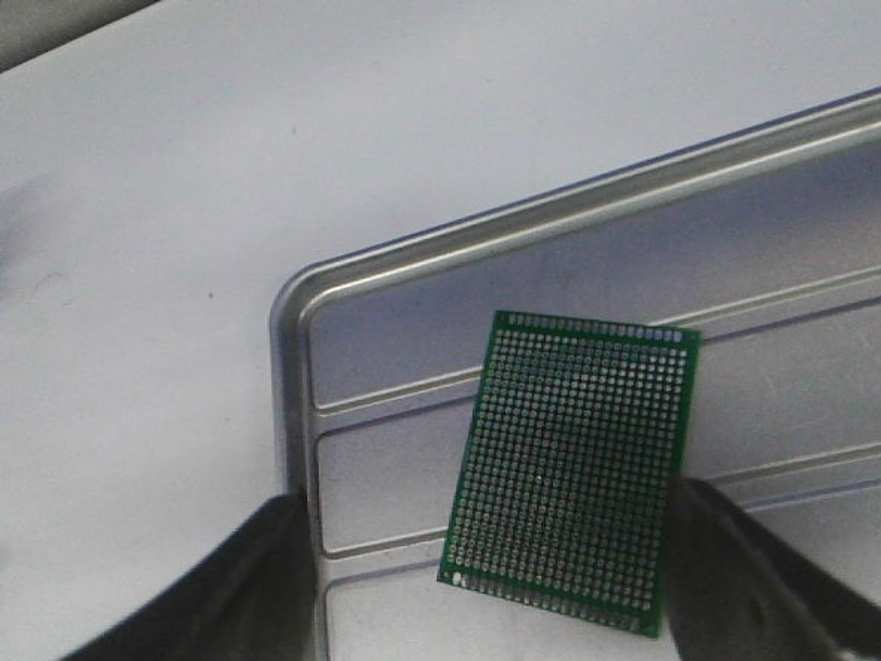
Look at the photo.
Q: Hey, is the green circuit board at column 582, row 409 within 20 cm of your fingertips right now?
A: Yes.
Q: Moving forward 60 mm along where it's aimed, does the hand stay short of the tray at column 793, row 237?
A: Yes.
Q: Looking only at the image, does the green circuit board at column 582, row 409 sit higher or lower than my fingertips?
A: Higher.
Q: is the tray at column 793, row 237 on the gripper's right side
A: Yes.
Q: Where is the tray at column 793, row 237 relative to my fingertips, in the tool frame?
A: 8.5 cm right, 2.6 cm up, 10.3 cm forward.
